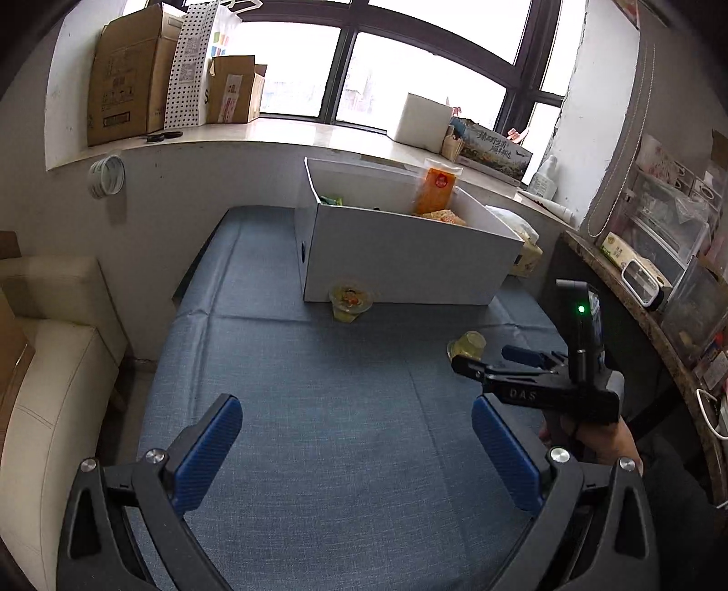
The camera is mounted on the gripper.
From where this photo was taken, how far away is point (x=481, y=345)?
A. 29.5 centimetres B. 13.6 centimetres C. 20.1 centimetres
A. 29.5 centimetres

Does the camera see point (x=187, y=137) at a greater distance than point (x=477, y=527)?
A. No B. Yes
B. Yes

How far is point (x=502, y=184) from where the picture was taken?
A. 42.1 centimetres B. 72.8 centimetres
B. 72.8 centimetres

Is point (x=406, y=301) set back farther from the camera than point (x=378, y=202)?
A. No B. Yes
A. No

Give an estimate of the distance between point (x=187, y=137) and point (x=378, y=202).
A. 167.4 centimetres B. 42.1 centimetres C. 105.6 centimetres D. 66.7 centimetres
B. 42.1 centimetres

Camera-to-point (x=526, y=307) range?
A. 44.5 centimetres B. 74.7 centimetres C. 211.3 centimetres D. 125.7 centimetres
A. 44.5 centimetres

